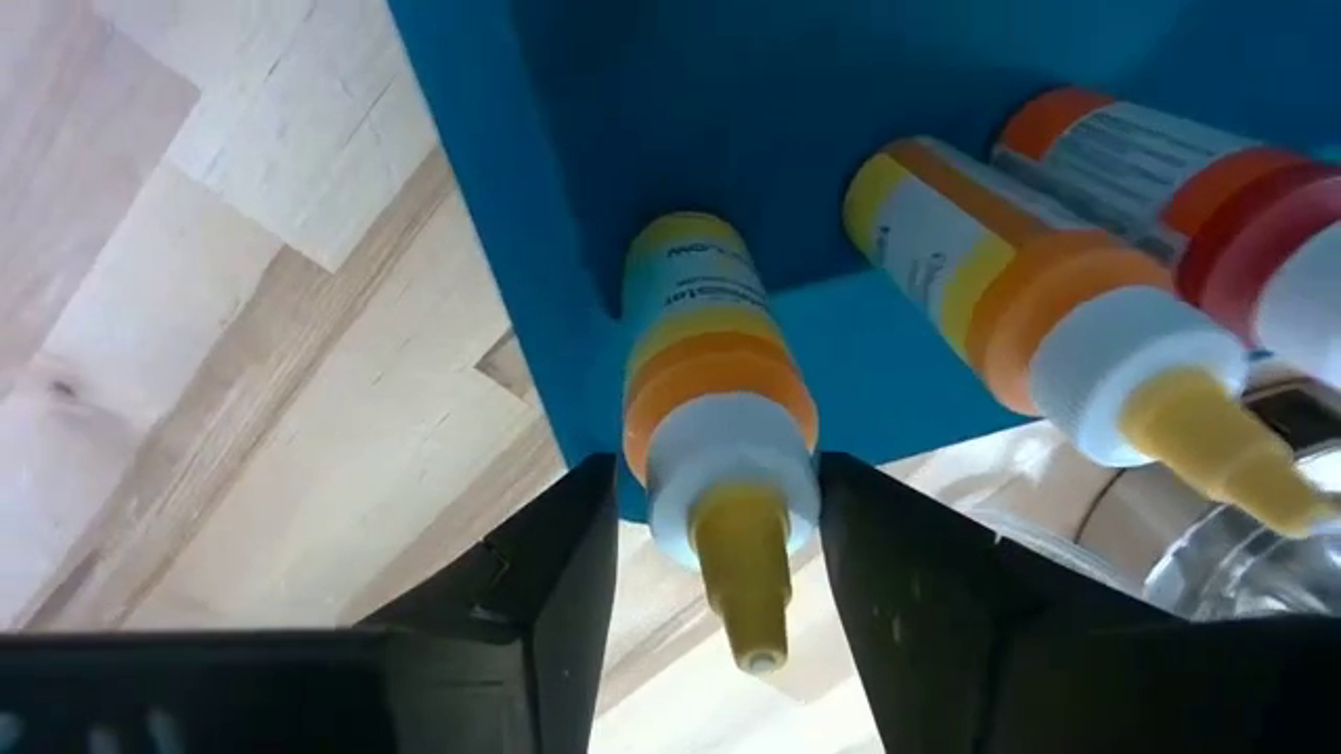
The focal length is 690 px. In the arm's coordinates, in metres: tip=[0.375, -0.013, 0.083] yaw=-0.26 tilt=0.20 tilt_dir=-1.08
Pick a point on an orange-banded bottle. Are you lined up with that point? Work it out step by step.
Orange-banded bottle: pixel (719, 407)
Where the gripper would land: (734, 489)
Gap right in the image ≈ -0.004 m
Gap up in the image ≈ 0.018 m
Image right, in the arm's axes = (cos(yaw), sin(yaw)) = (cos(-0.26), sin(-0.26)) = (0.966, -0.257)
Image up, in the arm's axes = (-sin(yaw), cos(yaw)) = (0.257, 0.966)
Move = gap right × image right + gap up × image up = -0.004 × (0.966, -0.257) + 0.018 × (0.257, 0.966) = (0.001, 0.018) m
Target = tip + move = (0.375, -0.013) + (0.001, 0.018) = (0.376, 0.005) m
Length of the move = √(0.001² + 0.018²) = 0.018 m
Lined up (within 0.02 m)? 0.018 < 0.02, so yes
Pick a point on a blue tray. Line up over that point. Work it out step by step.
Blue tray: pixel (631, 107)
Where the gripper would land: (734, 489)
Gap right in the image ≈ -0.008 m
Gap up in the image ≈ 0.045 m
Image right, in the arm's axes = (cos(yaw), sin(yaw)) = (cos(-0.26), sin(-0.26)) = (0.966, -0.257)
Image up, in the arm's axes = (-sin(yaw), cos(yaw)) = (0.257, 0.966)
Move = gap right × image right + gap up × image up = -0.008 × (0.966, -0.257) + 0.045 × (0.257, 0.966) = (0.004, 0.046) m
Target = tip + move = (0.375, -0.013) + (0.004, 0.046) = (0.379, 0.033) m
Length of the move = √(0.004² + 0.046²) = 0.046 m
Lined up before the move (within 0.02 m)? 0.046 ≥ 0.02, so no
